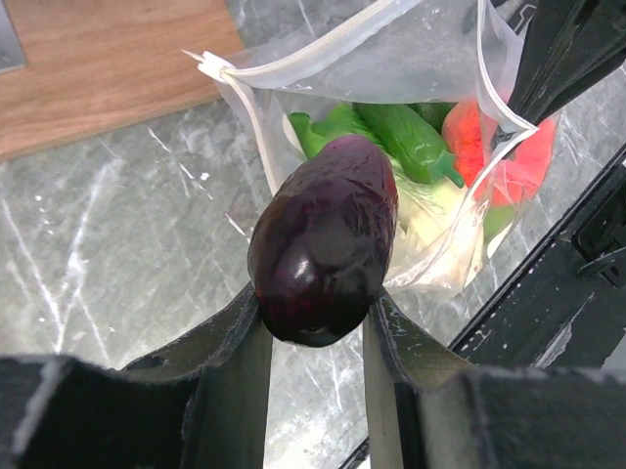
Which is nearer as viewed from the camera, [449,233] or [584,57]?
[584,57]

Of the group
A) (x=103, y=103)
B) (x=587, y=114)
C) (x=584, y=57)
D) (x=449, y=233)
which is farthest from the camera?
(x=587, y=114)

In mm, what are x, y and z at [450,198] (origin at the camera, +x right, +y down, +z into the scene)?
(85, -22, 255)

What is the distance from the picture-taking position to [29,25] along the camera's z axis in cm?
35.8

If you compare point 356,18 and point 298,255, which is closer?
point 298,255

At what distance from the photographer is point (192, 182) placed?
36.6cm

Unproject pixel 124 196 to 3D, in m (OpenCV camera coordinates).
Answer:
(-0.154, -0.031, 0.356)

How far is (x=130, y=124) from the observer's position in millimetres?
366

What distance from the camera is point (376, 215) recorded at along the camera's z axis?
0.127 m

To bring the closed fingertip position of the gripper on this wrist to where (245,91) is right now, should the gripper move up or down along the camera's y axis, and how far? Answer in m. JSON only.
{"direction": "up", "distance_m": 0.085}

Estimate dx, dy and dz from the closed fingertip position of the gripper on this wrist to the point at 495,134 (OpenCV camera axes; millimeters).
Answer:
(85, -67, 51)

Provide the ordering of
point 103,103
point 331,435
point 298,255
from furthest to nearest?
point 103,103 > point 298,255 > point 331,435

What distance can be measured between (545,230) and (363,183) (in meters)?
0.353

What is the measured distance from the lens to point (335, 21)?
16.47 inches

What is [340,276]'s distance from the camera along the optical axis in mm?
109

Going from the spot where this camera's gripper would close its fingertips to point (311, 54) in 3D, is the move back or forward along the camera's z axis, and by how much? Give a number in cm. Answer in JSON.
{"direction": "forward", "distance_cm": 4.7}

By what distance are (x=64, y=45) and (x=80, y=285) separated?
19.9 cm

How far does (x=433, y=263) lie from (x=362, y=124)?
0.117 metres

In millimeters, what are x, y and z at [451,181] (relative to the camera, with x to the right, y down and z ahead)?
(85, -33, 254)

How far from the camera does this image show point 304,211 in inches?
4.60

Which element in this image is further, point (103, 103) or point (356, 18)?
point (103, 103)

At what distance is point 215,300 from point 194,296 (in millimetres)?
17

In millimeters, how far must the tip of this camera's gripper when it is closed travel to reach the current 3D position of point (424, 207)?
131

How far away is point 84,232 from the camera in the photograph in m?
0.346

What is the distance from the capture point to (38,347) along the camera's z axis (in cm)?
32.5

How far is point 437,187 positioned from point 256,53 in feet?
0.756

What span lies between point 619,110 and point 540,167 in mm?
298
